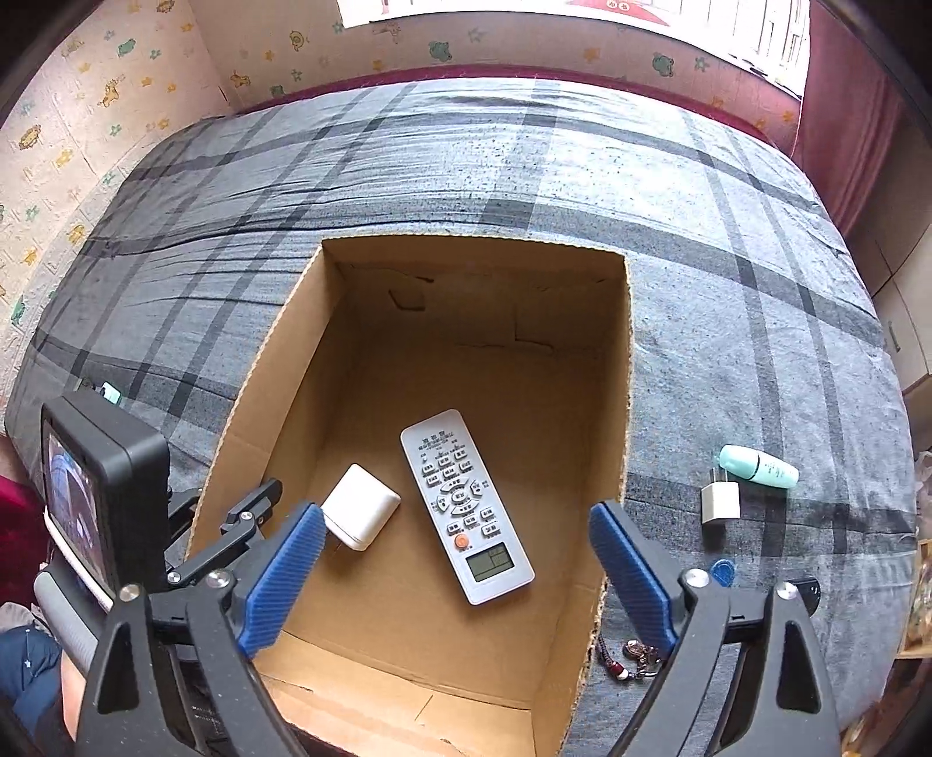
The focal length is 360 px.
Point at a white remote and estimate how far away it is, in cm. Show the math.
Location: (473, 527)
Opposite edges: (433, 521), (496, 492)
Apparent size = √((496 − 433)² + (521 − 492)²) = 69 px
True size ≈ 4.8 cm
Depth = focal length × true size / apparent size = 360 × 4.8 / 69 = 25.0 cm
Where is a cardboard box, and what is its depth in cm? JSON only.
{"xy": [389, 332], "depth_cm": 32.0}
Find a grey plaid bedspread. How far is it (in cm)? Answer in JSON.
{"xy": [758, 343], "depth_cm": 28.1}
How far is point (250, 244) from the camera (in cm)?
42.6
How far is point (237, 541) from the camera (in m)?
0.157
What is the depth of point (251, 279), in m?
0.391
